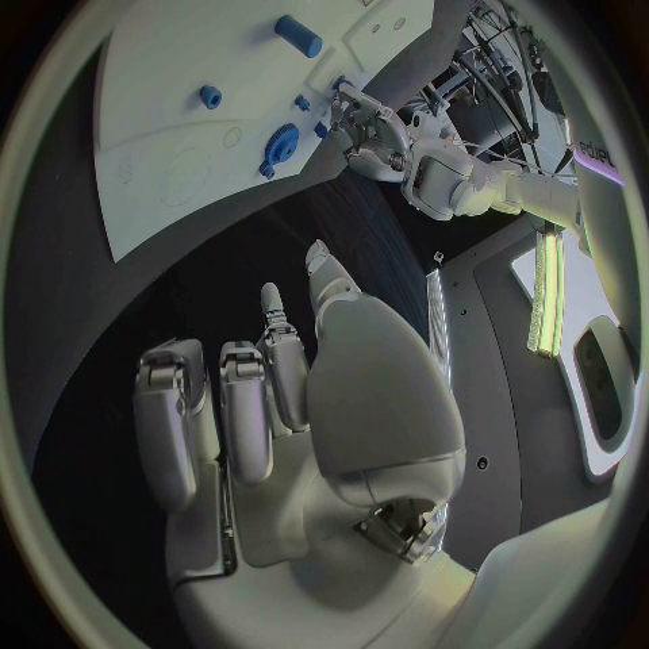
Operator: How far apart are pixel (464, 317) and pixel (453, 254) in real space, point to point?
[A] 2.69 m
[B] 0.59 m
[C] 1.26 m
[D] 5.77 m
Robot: [C]
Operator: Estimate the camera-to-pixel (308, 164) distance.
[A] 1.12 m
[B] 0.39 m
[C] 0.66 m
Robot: [B]
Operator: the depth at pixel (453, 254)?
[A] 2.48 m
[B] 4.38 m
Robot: [A]
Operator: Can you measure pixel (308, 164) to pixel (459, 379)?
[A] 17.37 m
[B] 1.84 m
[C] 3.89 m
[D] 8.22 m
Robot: [B]
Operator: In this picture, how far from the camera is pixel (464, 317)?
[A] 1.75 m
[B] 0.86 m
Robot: [A]
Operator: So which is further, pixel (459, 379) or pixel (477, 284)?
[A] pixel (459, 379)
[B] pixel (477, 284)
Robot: [B]
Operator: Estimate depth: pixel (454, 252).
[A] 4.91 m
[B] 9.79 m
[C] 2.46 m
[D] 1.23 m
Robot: [C]
